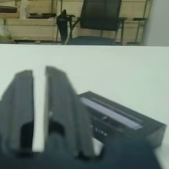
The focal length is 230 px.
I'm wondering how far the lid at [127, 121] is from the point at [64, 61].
~0.33 metres.
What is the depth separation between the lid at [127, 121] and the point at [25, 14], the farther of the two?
~2.58 metres.
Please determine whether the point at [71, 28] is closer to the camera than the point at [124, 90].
No.
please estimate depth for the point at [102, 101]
~0.28 metres.
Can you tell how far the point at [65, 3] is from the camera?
~2.75 metres.
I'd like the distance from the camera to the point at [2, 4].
~2.83 metres.
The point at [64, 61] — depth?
~0.55 metres.
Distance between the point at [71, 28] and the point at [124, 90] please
~2.23 metres.
